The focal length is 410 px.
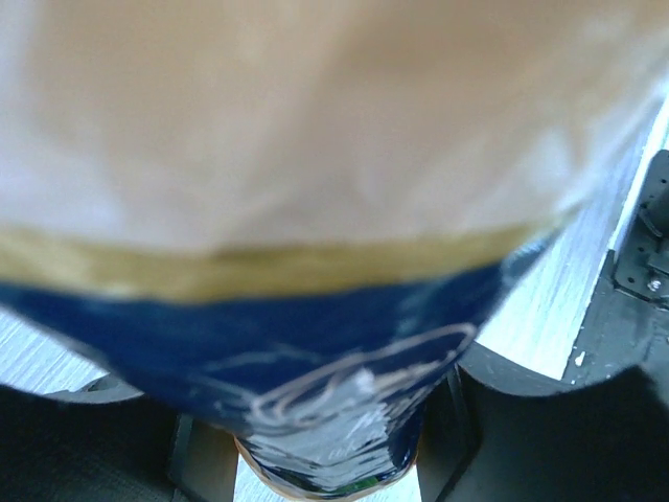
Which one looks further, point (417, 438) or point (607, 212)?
point (607, 212)

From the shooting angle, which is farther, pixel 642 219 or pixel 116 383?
pixel 642 219

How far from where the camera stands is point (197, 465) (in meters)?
0.082

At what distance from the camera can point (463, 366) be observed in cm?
7.9

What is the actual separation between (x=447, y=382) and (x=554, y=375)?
357 millimetres

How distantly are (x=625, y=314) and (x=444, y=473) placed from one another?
406mm

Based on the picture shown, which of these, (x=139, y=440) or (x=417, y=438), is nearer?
(x=139, y=440)

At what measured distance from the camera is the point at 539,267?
425 mm

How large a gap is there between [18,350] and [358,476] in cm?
45.3

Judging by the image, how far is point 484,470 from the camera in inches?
2.83

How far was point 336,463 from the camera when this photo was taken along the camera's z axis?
9.2 centimetres

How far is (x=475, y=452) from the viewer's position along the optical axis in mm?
74

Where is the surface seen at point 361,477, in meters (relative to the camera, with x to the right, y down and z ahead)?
(0.006, 0.056, 0.102)

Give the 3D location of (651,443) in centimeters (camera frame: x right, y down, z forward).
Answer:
(2.8, 1.7, 3.6)

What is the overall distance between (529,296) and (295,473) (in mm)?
376

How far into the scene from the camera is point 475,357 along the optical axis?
0.278 feet

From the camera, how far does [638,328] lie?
0.390 metres
